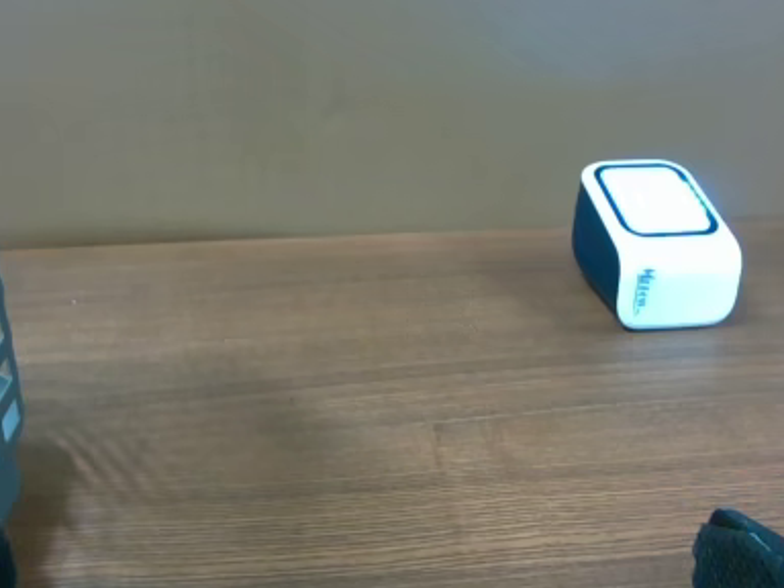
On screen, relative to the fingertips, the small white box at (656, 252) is higher.
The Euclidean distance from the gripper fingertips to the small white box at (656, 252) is 16.3 inches.
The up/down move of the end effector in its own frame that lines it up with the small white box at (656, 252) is 3.4 inches down.
